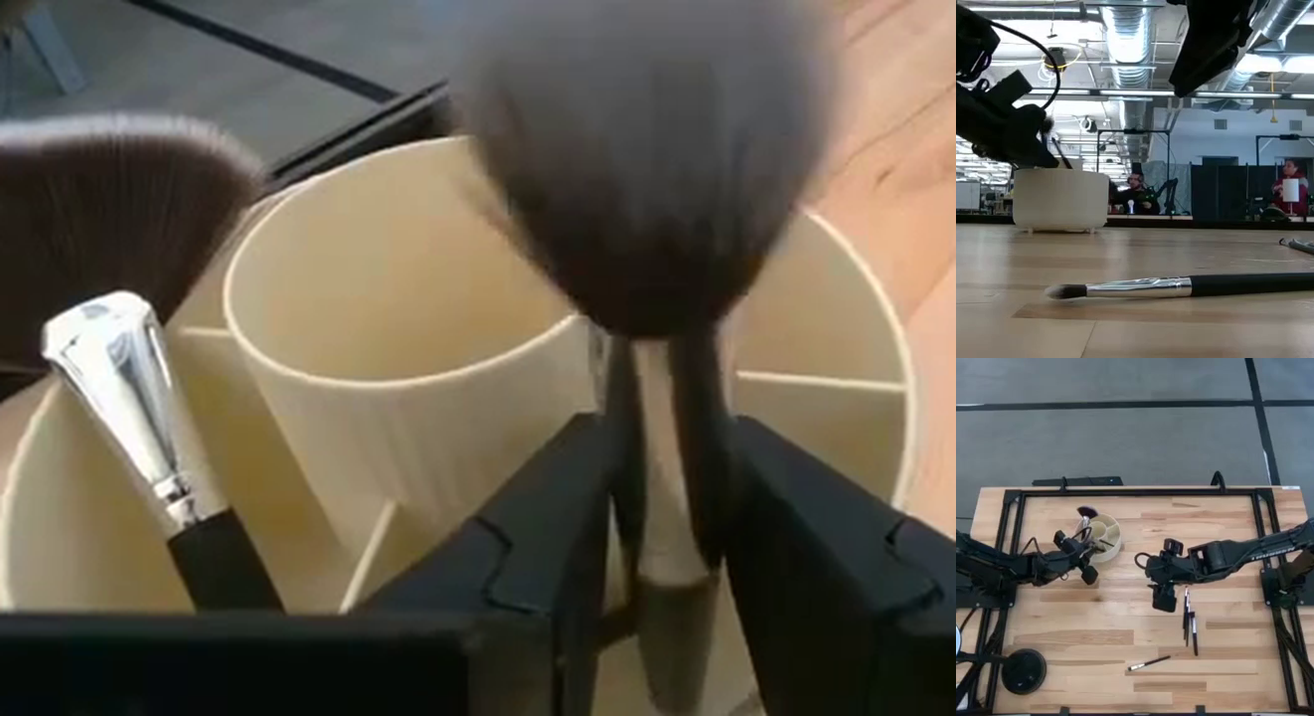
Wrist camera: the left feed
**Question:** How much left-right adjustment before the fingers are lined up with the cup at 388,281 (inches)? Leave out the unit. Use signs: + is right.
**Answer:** -1.8

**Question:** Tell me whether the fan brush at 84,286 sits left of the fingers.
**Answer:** yes

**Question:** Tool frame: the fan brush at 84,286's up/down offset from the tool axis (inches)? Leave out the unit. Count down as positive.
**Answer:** -0.3

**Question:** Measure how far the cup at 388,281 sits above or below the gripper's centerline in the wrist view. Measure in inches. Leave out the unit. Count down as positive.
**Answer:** -0.4

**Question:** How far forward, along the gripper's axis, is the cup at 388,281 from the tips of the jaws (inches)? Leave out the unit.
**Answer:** 1.6

